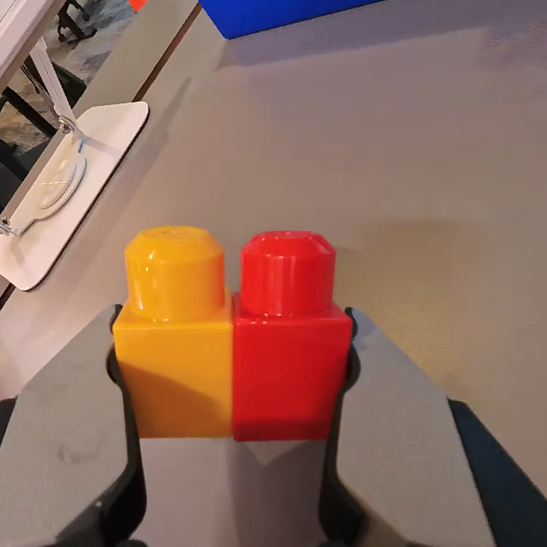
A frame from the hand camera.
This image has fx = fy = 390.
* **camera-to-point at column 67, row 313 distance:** 303 mm
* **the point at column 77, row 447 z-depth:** 68 mm
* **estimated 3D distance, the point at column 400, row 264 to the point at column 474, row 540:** 138 mm
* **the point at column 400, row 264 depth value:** 187 mm
